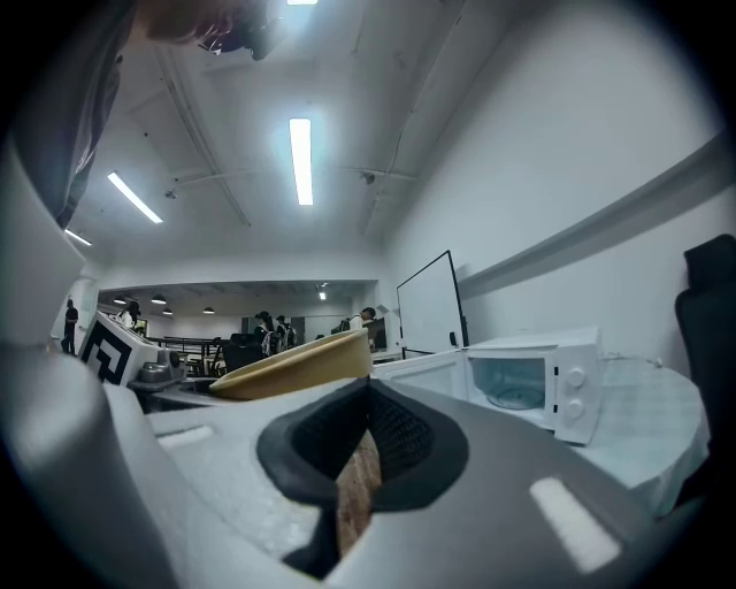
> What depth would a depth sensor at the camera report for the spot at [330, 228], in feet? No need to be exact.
11
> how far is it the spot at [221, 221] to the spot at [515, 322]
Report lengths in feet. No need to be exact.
15
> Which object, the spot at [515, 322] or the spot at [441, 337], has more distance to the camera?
spot at [441, 337]
